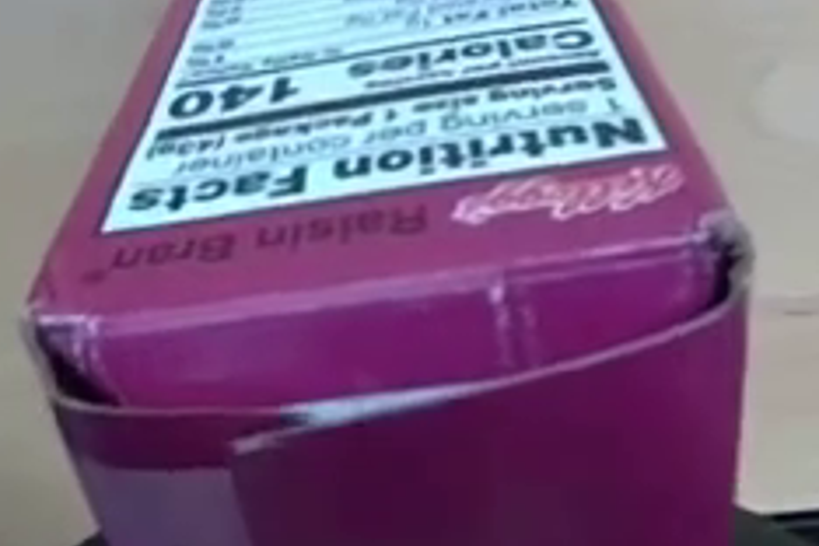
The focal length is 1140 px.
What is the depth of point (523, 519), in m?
0.070
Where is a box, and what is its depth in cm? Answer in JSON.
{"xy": [386, 323], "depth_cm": 6.6}
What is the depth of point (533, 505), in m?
0.070
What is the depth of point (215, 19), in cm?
11.3
